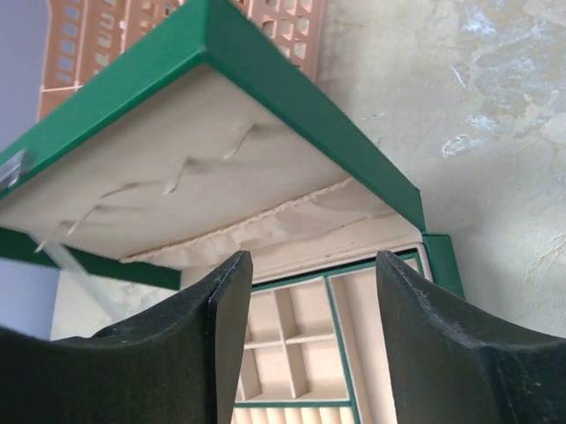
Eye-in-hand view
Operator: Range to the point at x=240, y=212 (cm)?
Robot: Around 24.5 centimeters.
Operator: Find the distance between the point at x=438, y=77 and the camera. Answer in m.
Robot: Around 0.281 meters.
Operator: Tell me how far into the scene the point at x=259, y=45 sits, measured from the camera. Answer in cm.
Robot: Around 12.9 centimeters.
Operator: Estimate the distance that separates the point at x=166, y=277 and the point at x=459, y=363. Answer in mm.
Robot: Around 302 millimeters.
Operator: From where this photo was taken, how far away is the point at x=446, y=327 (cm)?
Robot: Around 7.2 centimeters.
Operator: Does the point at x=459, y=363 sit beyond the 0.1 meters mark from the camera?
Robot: No.
